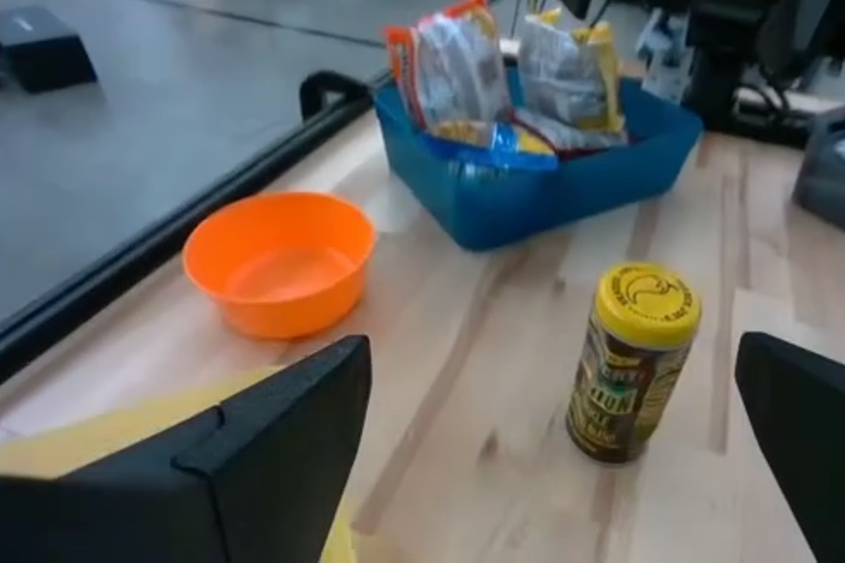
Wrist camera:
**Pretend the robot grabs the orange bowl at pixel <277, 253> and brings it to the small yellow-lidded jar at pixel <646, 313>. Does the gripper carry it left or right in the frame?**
Right

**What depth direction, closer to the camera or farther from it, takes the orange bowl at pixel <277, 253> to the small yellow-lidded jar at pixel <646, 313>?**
Closer

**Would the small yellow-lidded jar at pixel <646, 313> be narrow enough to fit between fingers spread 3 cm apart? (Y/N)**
N

